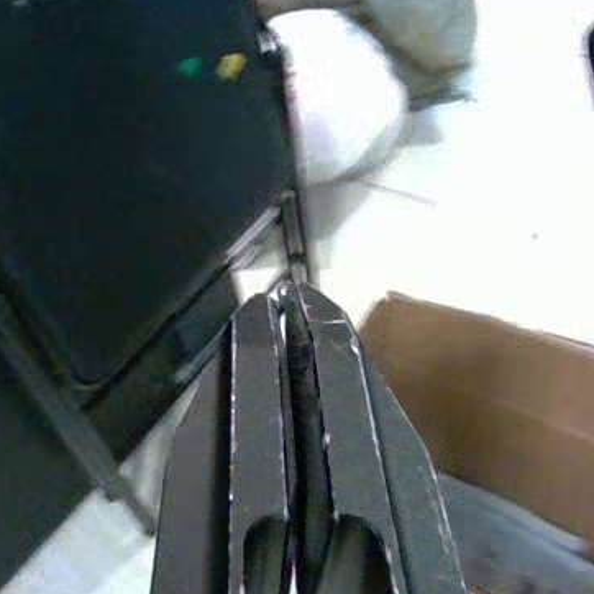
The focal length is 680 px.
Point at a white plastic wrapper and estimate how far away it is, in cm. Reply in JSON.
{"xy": [347, 91], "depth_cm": 114.4}
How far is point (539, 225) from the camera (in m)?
1.121
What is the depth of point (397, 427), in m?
0.077
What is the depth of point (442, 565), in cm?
6.5
